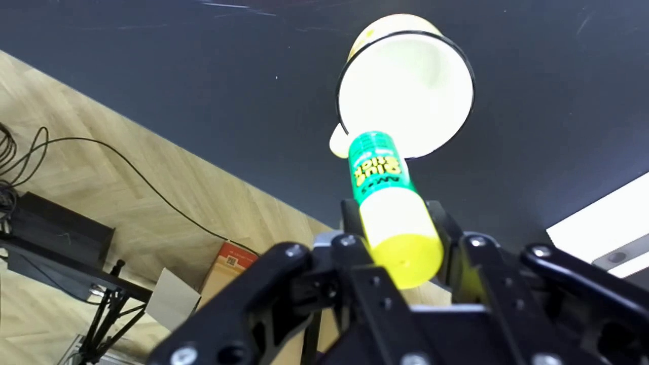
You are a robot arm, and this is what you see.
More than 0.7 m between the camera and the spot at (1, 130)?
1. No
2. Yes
2
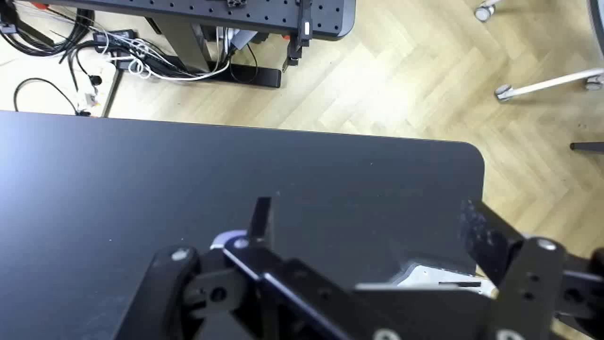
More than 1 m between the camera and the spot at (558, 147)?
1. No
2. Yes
2
